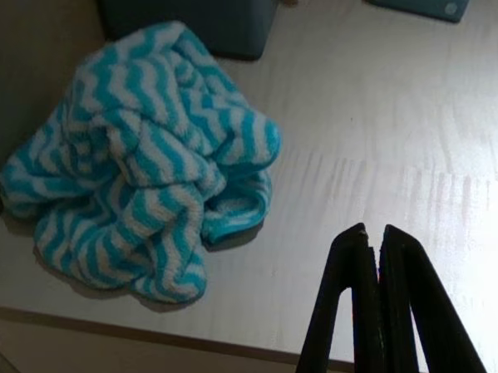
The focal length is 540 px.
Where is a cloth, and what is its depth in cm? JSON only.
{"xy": [137, 181], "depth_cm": 34.9}
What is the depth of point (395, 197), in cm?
47.2
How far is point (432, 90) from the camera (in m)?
0.557
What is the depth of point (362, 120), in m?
0.522
